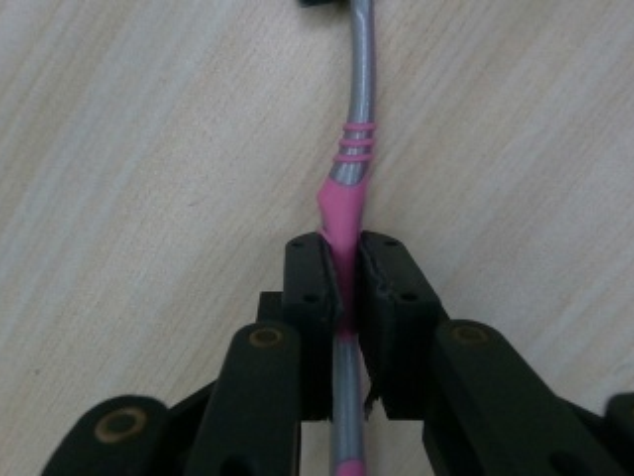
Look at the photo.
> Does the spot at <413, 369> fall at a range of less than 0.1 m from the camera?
Yes
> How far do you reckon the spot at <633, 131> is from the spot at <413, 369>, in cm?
~8.2 cm
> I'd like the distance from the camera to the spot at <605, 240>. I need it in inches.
~4.3 in
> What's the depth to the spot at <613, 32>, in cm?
~10.1 cm
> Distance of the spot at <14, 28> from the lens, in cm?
~10.5 cm
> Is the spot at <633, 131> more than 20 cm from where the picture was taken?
No
